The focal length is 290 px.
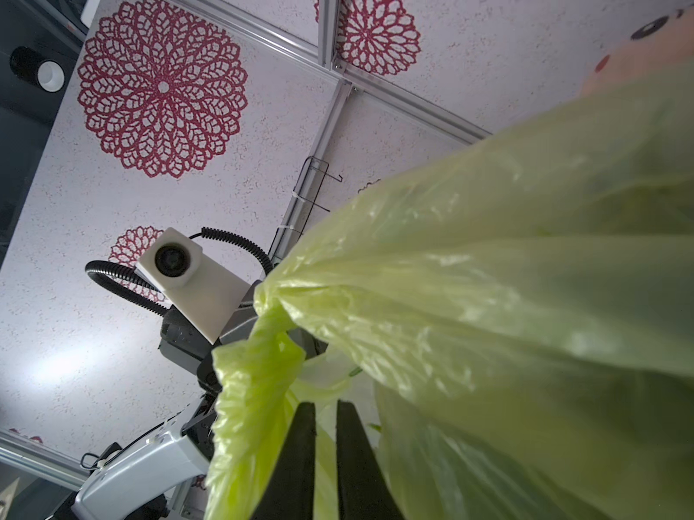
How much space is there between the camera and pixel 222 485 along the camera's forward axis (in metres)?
0.091

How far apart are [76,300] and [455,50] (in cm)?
92.0

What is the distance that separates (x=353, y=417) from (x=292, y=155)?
656 mm

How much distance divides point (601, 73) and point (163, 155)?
748 mm

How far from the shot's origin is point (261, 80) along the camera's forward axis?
2.123ft

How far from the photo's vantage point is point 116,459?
0.319m

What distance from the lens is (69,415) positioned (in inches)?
25.30

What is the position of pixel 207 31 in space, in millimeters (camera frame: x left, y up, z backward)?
(319, 483, -628)

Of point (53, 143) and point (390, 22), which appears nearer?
point (390, 22)

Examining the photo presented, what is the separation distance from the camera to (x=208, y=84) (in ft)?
2.084

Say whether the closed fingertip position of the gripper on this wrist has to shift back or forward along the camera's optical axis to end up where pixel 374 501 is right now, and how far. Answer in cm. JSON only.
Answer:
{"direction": "back", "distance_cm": 3.6}

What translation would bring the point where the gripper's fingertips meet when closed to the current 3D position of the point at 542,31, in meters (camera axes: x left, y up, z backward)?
(-0.272, 0.341, -0.319)

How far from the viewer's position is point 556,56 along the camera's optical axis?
442 mm

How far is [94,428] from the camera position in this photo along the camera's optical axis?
2.135 ft

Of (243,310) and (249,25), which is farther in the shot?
(249,25)

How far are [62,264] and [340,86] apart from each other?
29.09 inches

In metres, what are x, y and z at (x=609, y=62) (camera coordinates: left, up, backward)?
(-0.242, 0.171, -0.287)

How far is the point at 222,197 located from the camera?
654 millimetres

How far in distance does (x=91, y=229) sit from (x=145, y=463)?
559 millimetres

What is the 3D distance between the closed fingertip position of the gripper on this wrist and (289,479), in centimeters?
3.3

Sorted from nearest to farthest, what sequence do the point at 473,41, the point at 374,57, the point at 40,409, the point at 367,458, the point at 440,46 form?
the point at 367,458
the point at 473,41
the point at 440,46
the point at 374,57
the point at 40,409

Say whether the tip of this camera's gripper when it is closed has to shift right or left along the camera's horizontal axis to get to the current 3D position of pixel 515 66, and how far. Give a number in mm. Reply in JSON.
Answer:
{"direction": "right", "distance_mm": 276}

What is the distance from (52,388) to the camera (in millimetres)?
635

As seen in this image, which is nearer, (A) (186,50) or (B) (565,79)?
(B) (565,79)

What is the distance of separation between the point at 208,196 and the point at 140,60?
32.1 centimetres

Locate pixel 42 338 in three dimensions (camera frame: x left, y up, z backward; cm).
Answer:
(70.9, -17.1, -62.6)

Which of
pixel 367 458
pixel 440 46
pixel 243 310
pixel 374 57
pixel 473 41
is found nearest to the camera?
pixel 367 458
